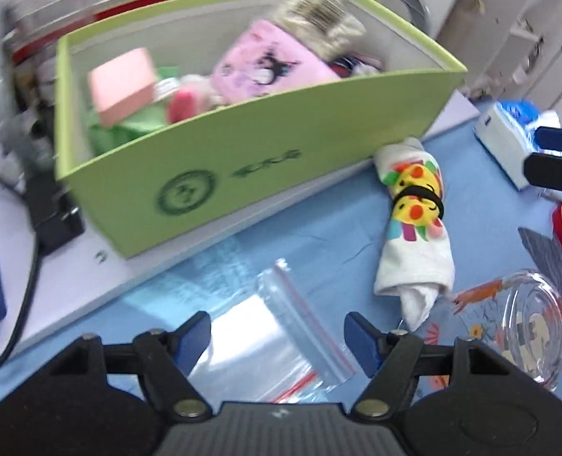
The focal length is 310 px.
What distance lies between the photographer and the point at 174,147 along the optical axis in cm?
12.6

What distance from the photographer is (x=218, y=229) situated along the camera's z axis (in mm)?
194

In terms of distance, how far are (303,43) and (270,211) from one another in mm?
140

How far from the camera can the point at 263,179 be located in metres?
0.19

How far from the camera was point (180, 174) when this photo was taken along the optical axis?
5.59 inches

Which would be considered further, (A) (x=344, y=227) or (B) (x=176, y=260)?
(A) (x=344, y=227)

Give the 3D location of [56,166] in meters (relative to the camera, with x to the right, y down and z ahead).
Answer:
(-0.158, -0.045, 0.175)

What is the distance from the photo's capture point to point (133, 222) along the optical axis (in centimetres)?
14.9

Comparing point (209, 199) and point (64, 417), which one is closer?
point (64, 417)

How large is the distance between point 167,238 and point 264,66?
13.4 centimetres

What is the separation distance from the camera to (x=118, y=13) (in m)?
0.21

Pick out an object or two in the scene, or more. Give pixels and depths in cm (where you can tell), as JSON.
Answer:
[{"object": "glass dish", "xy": [531, 323]}, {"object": "blue mat", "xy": [315, 231], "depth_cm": 21.9}, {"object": "clear zip bag", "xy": [285, 327]}]

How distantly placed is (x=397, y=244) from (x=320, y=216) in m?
0.06

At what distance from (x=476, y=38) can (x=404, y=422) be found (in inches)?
30.06

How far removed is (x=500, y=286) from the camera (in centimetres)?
12.6

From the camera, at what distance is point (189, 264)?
0.639 feet

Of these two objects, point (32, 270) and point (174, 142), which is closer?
point (174, 142)

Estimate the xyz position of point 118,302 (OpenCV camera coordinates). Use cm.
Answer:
(-10.4, 4.6, 17.5)
